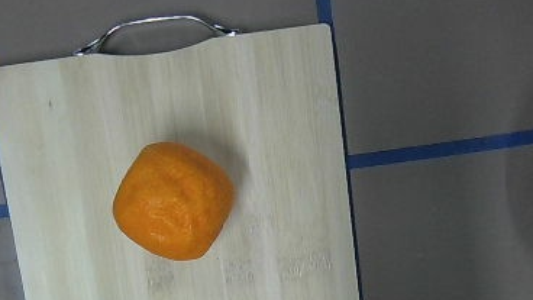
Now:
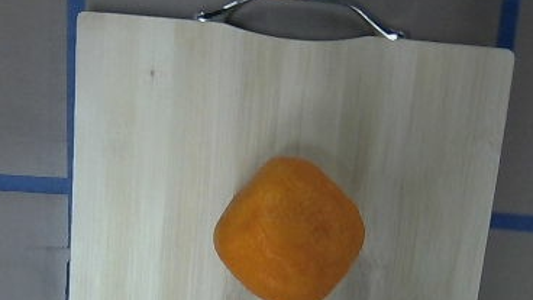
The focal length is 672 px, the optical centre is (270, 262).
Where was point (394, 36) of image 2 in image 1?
[233, 34]
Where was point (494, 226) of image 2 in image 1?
[352, 166]
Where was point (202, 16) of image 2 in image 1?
[79, 52]
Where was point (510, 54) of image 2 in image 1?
[326, 26]
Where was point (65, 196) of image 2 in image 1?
[7, 218]
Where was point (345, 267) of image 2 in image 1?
[218, 216]
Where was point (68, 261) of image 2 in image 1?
[19, 269]
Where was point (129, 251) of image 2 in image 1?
[64, 249]
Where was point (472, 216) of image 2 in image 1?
[329, 160]
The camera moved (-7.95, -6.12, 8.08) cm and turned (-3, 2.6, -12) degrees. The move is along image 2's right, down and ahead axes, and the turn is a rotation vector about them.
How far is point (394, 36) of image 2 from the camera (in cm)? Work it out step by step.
Same point in image 1: (233, 34)
Lens distortion: small
Corrected for the turn = (233, 34) rotated by (3, -2.6, 12) degrees = (255, -12)
Disparity in x = 255 - 394 = -139 px
Pixels from centre = 255 - 270 = -15 px
Depth = (focal length × move right - pixels from centre × move ahead) / disparity = (672 × (-7.95) - (-15) × 8.08) / (-139) = (-5342.4 - (-121.2)) / (-139) = -5221.2 / (-139) = 37.6 cm
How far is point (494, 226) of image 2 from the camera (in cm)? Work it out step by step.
Same point in image 1: (352, 166)
Lens distortion: small
Corrected for the turn = (352, 166) rotated by (3, -2.6, 12) degrees = (344, 147)
Disparity in x = 344 - 494 = -150 px
Pixels from centre = 344 - 270 = 74 px
Depth = (focal length × move right - pixels from centre × move ahead) / disparity = (672 × (-7.95) - 74 × 8.08) / (-150) = (-5342.4 - 597.92) / (-150) = -5940.32 / (-150) = 39.6 cm
